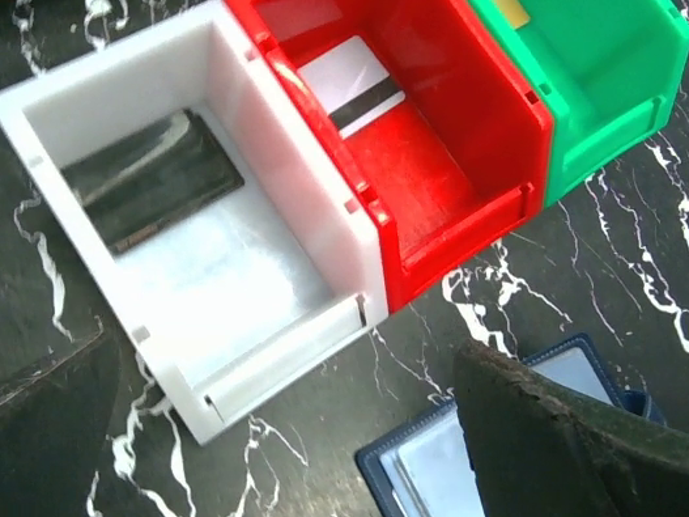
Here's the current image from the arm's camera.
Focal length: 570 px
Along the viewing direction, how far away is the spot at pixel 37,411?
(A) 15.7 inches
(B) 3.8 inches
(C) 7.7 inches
B
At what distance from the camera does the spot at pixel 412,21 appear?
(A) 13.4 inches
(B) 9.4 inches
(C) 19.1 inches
A
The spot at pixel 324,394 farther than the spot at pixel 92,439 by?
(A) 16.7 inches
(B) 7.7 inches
B
